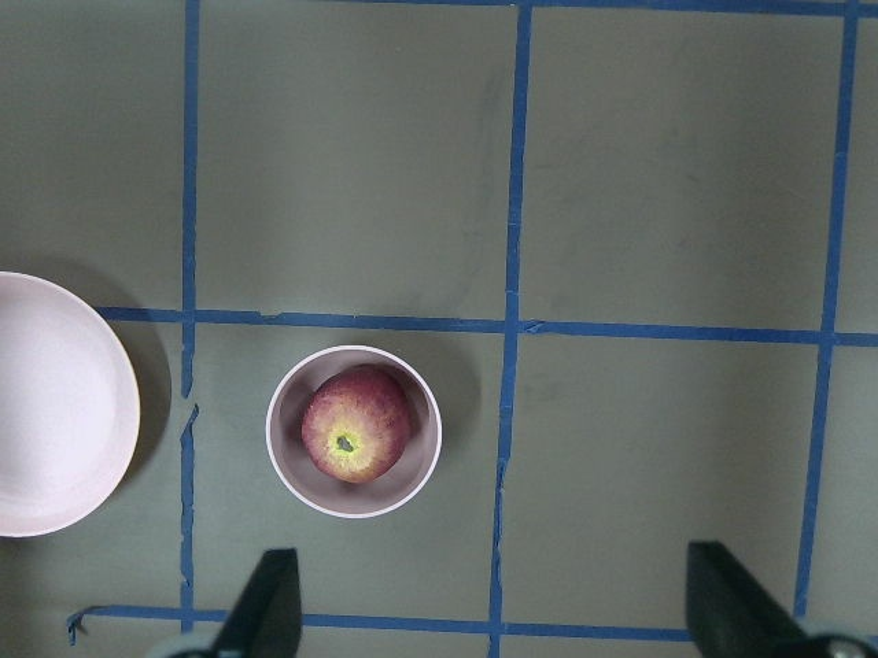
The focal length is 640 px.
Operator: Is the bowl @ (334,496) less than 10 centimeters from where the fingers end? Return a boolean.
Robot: False
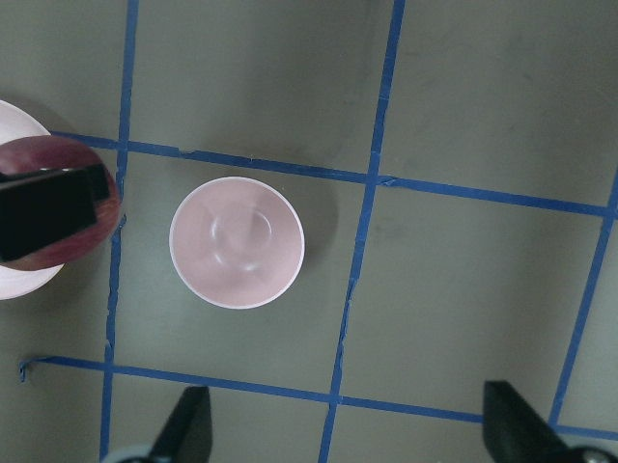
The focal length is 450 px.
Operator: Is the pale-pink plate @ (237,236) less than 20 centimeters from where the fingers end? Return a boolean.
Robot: False
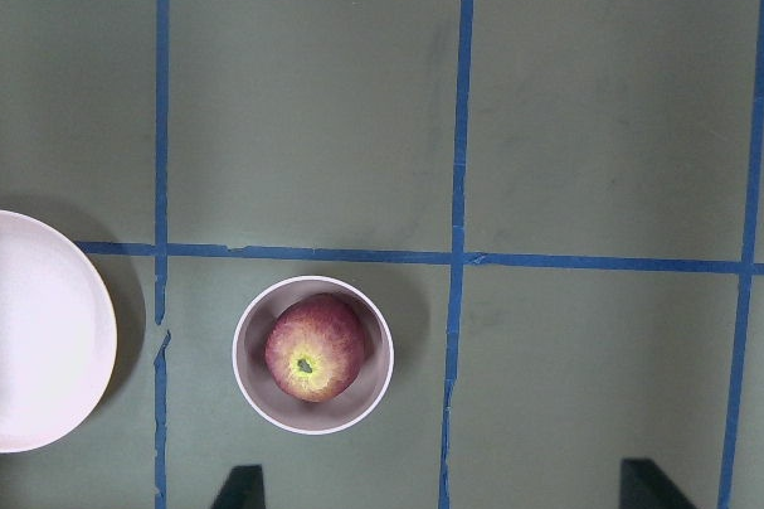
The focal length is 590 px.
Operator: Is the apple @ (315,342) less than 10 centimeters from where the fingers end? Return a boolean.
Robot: False
